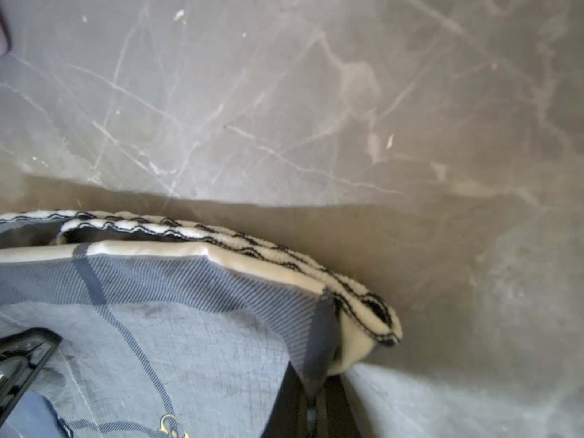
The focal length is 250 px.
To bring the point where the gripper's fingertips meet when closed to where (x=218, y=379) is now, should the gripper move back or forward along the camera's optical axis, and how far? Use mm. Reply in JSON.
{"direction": "forward", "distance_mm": 33}

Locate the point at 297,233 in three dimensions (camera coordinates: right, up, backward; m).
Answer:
(0.002, -0.005, -0.093)

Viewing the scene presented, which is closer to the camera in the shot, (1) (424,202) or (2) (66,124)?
(1) (424,202)

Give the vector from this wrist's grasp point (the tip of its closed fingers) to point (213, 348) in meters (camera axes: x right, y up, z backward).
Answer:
(-0.043, -0.007, -0.025)

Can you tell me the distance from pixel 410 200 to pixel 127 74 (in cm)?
11.9

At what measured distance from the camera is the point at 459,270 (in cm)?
7.3

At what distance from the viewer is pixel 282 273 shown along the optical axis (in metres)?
0.078

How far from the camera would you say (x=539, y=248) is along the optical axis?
0.064 meters

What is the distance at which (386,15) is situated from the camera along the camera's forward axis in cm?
6.4

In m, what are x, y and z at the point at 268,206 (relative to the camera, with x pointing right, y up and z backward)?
(-0.009, 0.004, -0.095)

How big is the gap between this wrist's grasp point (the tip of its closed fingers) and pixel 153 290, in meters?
0.072

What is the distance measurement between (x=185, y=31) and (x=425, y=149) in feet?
0.291

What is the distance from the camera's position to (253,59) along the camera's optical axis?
0.081m

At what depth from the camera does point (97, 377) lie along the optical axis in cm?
17.6

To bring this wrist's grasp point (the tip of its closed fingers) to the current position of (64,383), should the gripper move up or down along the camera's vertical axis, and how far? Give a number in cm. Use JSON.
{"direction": "down", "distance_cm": 6.5}

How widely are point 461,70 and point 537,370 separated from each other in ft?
0.284

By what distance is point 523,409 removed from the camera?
7.7 centimetres

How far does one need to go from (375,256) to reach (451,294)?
26 mm

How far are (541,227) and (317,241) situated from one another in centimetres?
6.4

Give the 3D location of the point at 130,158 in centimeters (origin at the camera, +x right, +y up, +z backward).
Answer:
(-7.4, 2.6, -11.8)

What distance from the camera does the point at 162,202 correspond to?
11.7 cm

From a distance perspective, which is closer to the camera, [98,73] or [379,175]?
[379,175]

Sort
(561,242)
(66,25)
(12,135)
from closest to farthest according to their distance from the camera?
1. (561,242)
2. (66,25)
3. (12,135)

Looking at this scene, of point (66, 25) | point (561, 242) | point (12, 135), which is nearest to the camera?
point (561, 242)

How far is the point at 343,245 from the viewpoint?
0.285 ft

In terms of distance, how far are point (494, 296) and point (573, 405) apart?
1.59 inches

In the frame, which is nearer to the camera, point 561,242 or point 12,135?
point 561,242
